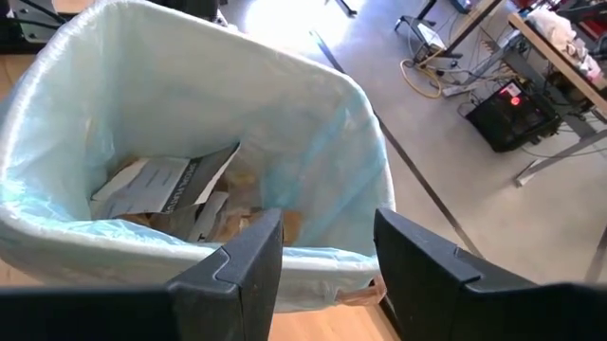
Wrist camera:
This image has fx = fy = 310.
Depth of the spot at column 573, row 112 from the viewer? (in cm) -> roughly 238.9 centimeters
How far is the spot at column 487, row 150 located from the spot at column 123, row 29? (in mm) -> roughly 3027 millimeters
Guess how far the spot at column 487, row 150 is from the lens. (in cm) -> roughly 268.7 centimeters
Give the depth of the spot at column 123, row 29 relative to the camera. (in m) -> roughly 0.227 meters
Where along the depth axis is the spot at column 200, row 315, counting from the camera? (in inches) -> roughly 1.5 inches
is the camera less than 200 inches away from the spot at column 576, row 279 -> yes
